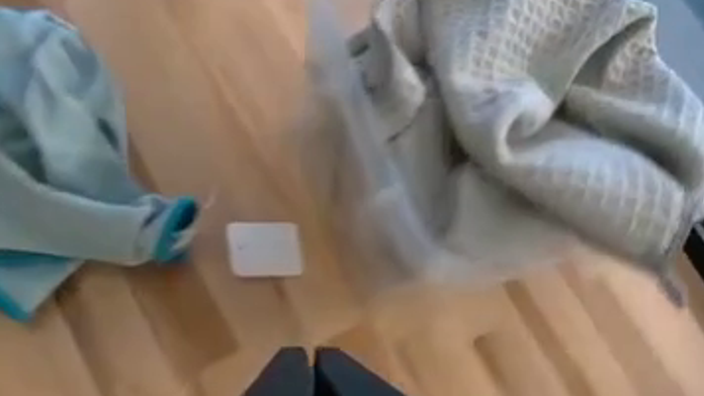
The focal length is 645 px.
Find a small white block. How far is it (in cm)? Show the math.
Position in the image: (264, 250)
Opposite edges: (228, 250), (301, 250)
Apparent span = 301 - 228 = 73 px
Real span ~ 4.8 cm
Depth = focal length * real span / apparent span = 645 * 4.8 / 73 = 42.4 cm
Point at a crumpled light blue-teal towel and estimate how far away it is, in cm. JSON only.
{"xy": [38, 167], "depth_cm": 33.4}
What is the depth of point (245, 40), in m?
0.461
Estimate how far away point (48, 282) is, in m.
0.371
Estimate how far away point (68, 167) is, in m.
0.335
